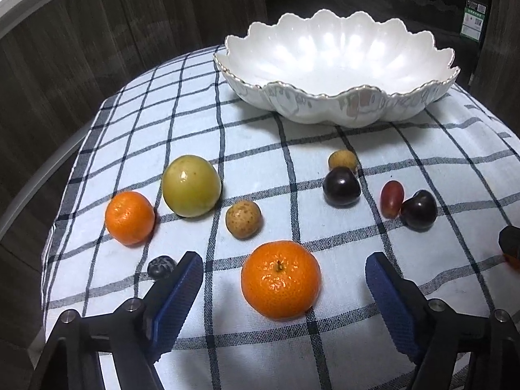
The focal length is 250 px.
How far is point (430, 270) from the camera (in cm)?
14.4
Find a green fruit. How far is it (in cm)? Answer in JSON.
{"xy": [190, 180], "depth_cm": 17.2}
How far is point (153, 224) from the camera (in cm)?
18.7
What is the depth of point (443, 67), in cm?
21.7
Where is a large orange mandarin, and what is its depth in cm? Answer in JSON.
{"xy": [280, 274], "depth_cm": 12.3}
